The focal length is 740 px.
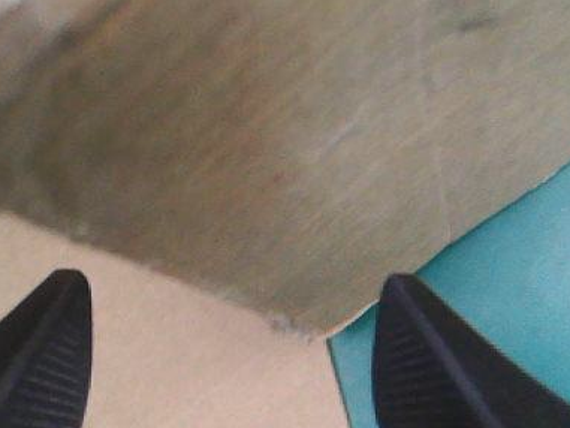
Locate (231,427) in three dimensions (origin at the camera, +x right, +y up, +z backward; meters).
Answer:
(-0.017, -0.064, -0.231)

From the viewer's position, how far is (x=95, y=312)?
25.3cm

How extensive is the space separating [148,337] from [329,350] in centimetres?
6.0

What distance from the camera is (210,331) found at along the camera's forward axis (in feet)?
0.778

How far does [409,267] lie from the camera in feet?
0.637

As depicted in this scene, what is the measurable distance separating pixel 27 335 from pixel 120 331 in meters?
0.156

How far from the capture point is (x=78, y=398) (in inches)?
4.52

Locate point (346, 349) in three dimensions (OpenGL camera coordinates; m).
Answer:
(0.018, -0.039, -0.225)

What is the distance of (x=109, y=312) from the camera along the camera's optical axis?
0.817 feet

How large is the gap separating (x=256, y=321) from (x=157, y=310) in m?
0.034

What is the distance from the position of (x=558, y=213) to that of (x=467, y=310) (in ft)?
0.120

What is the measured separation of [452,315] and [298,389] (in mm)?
125

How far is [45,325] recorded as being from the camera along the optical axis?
97mm

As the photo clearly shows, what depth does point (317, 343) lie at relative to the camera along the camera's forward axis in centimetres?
22.7

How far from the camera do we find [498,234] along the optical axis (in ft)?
0.711

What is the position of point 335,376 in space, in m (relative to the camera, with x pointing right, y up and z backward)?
(0.014, -0.047, -0.225)

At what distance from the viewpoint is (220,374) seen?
0.234 m
